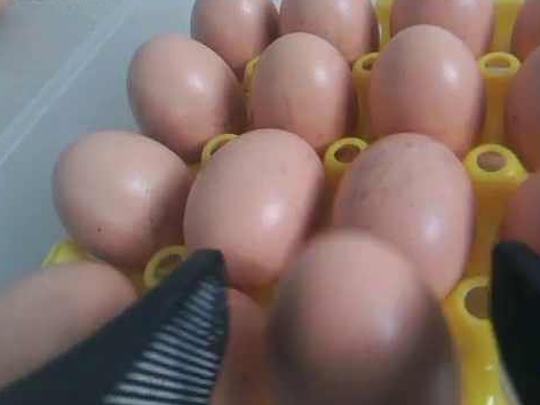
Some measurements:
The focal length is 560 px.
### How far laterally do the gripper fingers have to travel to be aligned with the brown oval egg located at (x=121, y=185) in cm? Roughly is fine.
left: 7 centimeters

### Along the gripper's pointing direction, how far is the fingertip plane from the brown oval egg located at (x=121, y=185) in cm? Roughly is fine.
about 6 centimeters

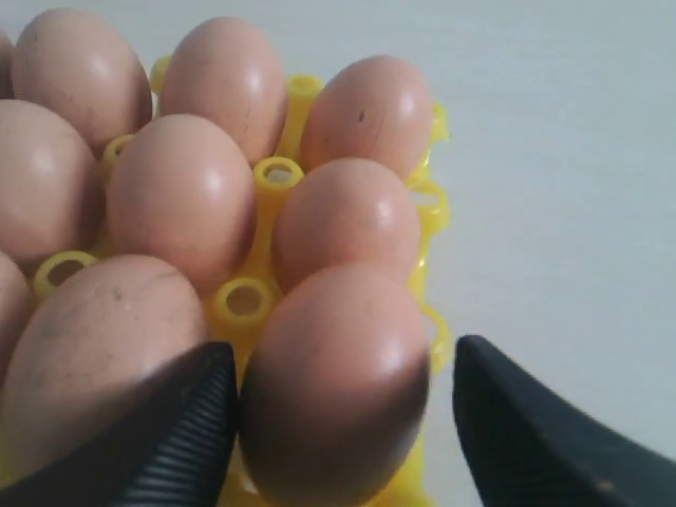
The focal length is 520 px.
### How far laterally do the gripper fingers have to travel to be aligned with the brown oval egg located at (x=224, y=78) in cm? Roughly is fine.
left: 3 centimeters

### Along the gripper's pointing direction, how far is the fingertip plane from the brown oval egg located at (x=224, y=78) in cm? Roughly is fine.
about 6 centimeters

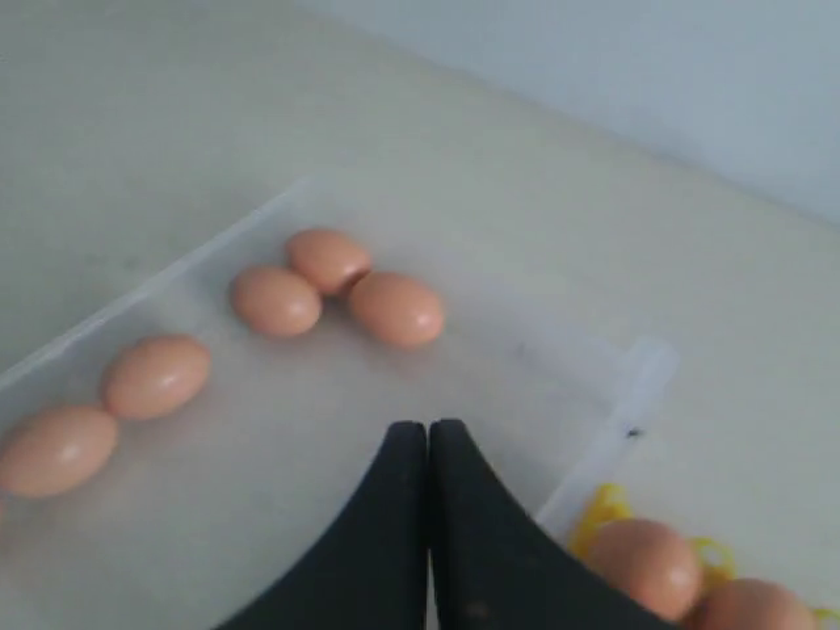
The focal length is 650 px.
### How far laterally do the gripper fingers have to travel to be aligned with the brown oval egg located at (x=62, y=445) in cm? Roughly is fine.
left: 16 centimeters

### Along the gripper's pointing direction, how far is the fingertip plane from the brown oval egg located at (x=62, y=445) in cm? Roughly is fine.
about 16 centimeters

